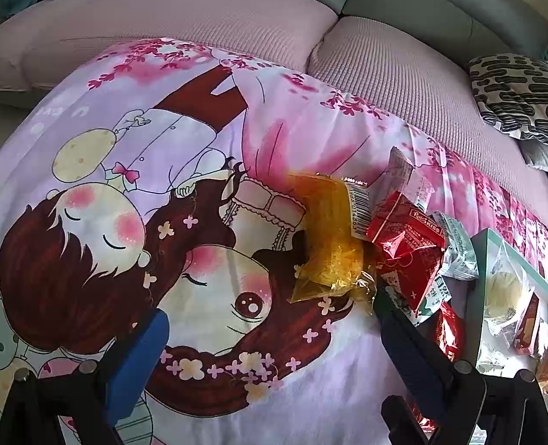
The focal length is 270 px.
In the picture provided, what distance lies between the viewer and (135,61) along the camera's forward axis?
0.877 ft

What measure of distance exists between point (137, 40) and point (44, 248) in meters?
0.342

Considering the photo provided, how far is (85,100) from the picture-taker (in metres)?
0.221

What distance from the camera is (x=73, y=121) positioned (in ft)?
0.672

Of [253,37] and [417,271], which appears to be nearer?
[417,271]

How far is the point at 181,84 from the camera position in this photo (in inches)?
10.04

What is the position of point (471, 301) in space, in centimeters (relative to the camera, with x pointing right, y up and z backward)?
(20.2, -7.7, -20.7)

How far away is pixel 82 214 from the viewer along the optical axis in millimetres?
171

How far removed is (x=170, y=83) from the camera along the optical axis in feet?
0.832

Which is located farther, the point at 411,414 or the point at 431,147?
the point at 431,147

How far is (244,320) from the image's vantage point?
0.173m

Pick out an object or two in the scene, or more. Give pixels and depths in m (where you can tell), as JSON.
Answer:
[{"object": "yellow packet", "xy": [333, 242], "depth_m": 0.172}, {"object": "tray", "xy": [486, 286]}]

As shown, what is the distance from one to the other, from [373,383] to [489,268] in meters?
0.187

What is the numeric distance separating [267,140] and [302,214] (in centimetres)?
8.0

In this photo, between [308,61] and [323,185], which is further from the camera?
[308,61]

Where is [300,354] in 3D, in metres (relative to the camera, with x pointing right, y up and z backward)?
(0.019, -0.092, -0.170)

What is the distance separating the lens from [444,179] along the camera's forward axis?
28.9 centimetres

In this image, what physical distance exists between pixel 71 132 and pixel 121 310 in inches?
7.30
